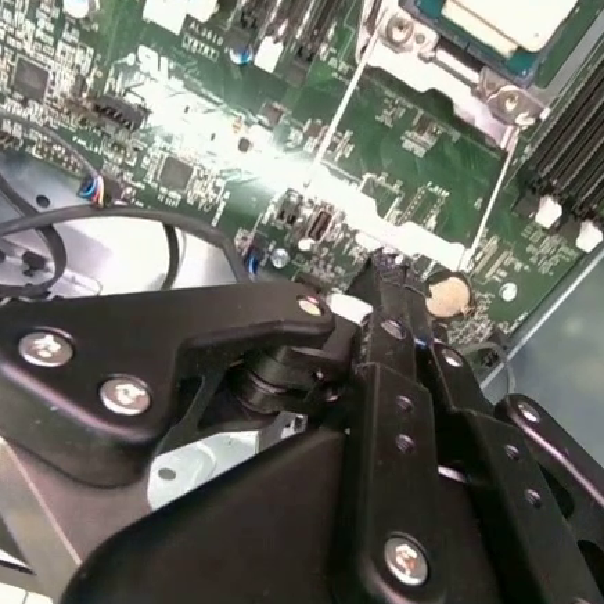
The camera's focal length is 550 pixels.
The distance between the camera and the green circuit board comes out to 21 centimeters.
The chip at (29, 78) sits 20 centimeters from the camera.
